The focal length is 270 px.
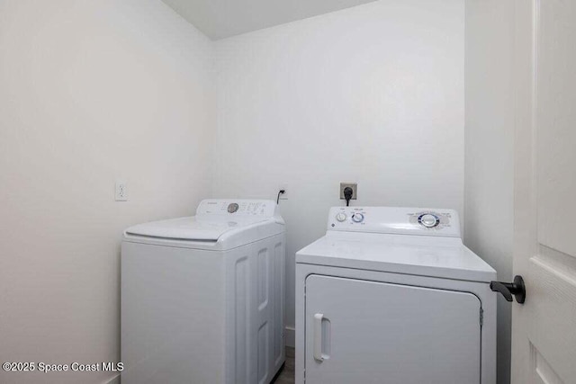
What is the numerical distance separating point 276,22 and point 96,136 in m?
1.45

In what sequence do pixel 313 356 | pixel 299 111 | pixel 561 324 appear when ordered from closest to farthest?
1. pixel 561 324
2. pixel 313 356
3. pixel 299 111

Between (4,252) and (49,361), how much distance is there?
0.52 metres

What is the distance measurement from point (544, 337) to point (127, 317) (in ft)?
5.23

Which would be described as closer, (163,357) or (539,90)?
(539,90)

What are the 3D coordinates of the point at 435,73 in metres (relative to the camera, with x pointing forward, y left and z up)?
(1.63, -0.90, 0.73)

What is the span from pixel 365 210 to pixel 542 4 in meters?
1.08

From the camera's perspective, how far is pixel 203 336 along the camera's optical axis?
116 cm

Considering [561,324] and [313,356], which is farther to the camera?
[313,356]

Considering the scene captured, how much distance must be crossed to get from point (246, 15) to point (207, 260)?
5.62 ft

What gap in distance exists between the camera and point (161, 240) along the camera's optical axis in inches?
49.8

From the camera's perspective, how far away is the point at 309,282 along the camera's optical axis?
1051 millimetres

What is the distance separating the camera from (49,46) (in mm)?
1155

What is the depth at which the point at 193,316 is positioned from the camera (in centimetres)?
118

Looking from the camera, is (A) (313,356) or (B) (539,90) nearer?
(B) (539,90)

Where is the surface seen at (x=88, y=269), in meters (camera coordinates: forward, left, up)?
(1.31, 0.98, -0.38)

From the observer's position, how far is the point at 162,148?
1729 millimetres

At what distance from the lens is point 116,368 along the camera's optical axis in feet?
4.72

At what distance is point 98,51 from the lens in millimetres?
1348

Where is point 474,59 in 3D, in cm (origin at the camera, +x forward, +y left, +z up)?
(140, -98, 70)

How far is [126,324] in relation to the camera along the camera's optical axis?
4.43 feet

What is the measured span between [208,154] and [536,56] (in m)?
1.97

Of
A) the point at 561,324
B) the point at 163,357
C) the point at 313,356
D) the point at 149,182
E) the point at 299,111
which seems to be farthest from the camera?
the point at 299,111
